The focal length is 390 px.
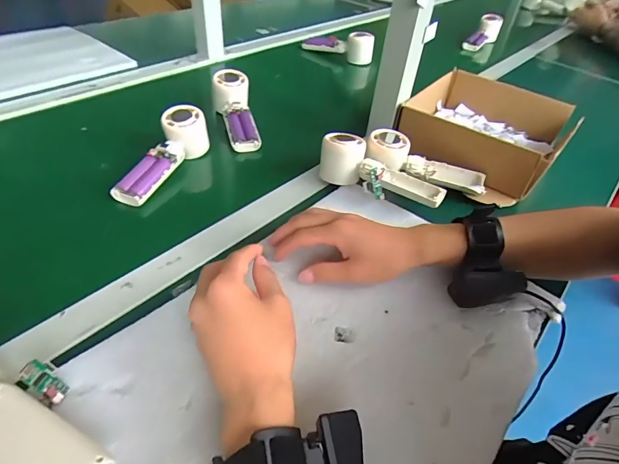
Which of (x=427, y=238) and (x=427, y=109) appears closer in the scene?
(x=427, y=238)

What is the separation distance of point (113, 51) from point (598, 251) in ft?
2.710

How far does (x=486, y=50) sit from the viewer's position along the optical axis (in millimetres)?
1060

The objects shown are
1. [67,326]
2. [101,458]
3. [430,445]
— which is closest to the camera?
[101,458]

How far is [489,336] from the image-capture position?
14.24 inches

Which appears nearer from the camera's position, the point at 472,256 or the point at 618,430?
the point at 618,430

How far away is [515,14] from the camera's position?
204.5 centimetres

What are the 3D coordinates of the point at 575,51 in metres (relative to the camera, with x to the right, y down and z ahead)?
(0.803, -0.545, 1.175)

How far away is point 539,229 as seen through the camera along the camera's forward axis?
0.379m

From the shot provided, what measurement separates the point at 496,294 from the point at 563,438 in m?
0.133

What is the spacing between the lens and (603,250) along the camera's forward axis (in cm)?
37.3

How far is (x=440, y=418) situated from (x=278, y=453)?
0.144 meters

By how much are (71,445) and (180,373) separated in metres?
0.085

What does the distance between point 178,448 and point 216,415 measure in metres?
0.031

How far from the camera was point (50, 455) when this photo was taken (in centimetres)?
23.3

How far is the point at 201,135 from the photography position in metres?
0.536

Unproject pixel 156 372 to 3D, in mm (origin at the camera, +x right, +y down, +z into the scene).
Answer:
(-121, 111, 309)

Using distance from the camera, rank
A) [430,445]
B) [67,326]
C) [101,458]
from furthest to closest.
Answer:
1. [67,326]
2. [430,445]
3. [101,458]

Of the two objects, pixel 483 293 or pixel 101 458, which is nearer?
pixel 101 458

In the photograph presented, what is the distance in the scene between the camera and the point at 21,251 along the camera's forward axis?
21.20 inches

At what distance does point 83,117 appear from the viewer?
0.593 m

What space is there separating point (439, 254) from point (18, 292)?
1.832 ft

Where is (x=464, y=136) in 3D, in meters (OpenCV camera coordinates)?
(0.206, -0.127, 0.517)
